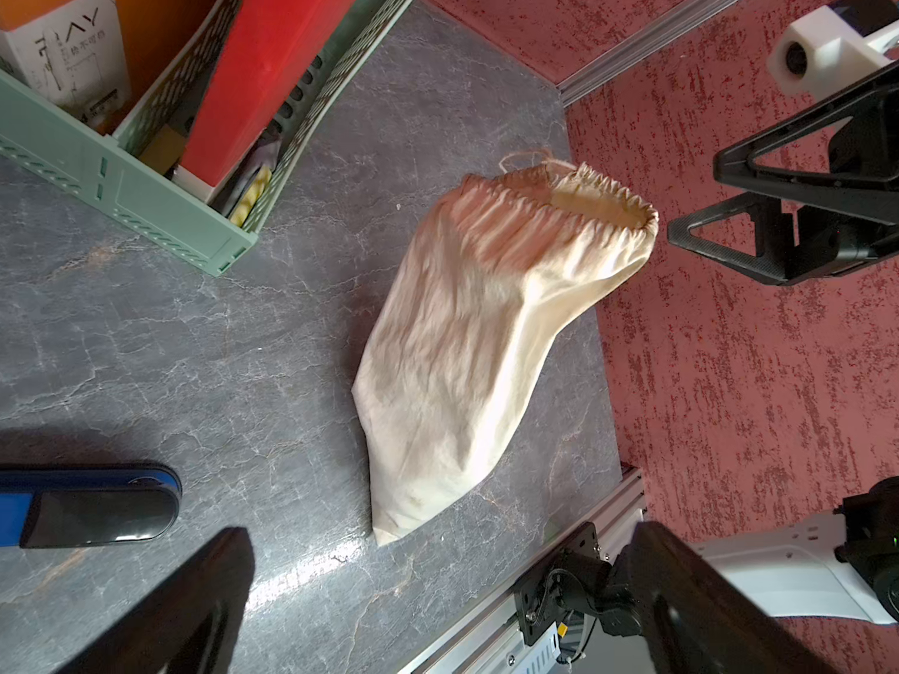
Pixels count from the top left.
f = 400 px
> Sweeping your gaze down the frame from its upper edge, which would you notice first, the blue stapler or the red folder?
the red folder
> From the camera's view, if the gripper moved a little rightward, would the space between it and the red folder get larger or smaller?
larger
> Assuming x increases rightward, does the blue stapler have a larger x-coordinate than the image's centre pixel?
no
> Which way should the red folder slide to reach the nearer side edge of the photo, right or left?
left
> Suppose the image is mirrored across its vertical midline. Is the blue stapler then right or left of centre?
right
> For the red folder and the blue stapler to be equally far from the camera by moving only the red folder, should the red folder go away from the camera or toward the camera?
away from the camera
